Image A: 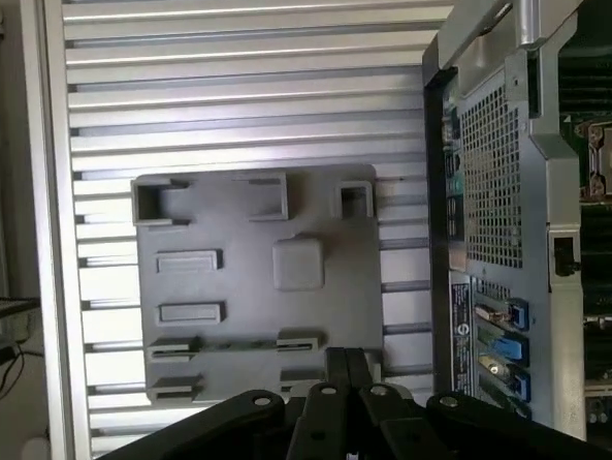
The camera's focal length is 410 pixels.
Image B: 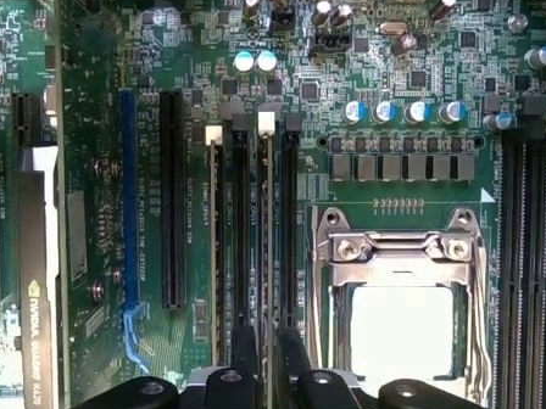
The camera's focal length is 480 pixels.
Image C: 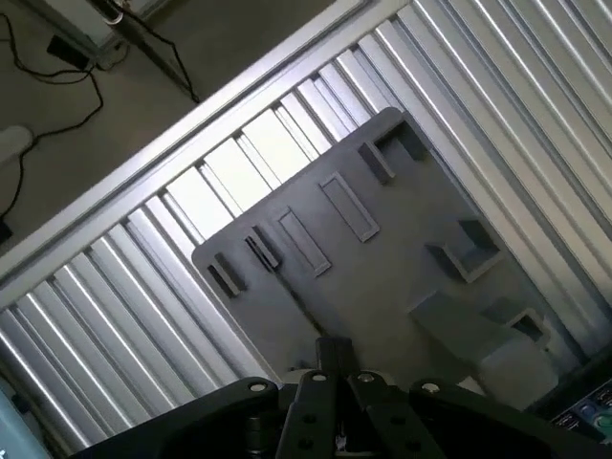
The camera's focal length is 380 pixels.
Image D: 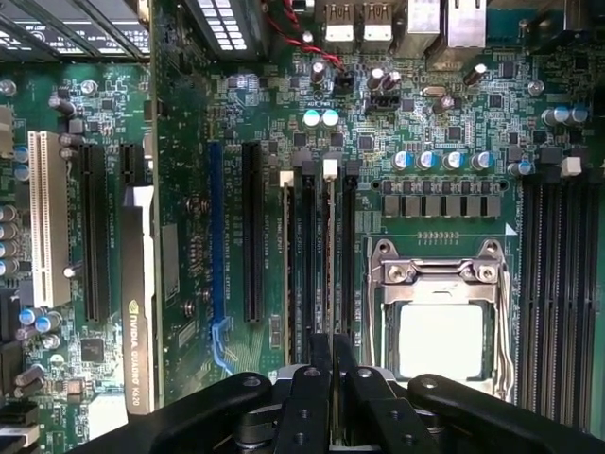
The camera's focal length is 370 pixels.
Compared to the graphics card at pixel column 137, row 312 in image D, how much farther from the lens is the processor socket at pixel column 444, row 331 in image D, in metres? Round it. By about 0.06 metres.
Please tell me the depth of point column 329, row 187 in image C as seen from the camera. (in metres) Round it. Estimated at 0.30 metres.
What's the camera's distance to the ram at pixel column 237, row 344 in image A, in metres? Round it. 0.36 metres.
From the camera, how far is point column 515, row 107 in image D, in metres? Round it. The camera is 0.19 metres from point column 515, row 107 in image D.
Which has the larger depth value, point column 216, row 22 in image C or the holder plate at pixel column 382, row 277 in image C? Point column 216, row 22 in image C, I'd say.
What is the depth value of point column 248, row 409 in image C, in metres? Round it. The depth is 0.09 metres.
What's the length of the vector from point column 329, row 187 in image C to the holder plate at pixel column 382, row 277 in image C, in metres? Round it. About 0.08 metres apart.
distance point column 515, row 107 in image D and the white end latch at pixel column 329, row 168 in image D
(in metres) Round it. approx 0.11 metres
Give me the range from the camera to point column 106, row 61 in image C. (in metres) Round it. It's about 1.14 metres away.
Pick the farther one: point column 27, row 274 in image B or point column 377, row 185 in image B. The more distant is point column 377, row 185 in image B.
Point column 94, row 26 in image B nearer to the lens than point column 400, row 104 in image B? yes
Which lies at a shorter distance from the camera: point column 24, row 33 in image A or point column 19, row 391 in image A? Closer: point column 24, row 33 in image A
